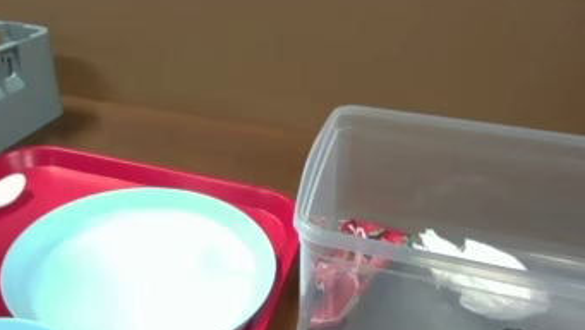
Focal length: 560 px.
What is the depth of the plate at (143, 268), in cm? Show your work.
Actual size ≈ 18.1 cm
Edge pixels: (0, 278), (273, 278)
Size in the image = 273 − 0 = 273 px
Distance = focal length × actual size / size in the image = 560 × 18.1 / 273 = 37.1 cm
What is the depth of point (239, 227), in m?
0.43
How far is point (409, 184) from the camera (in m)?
0.42
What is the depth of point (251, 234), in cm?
41.7
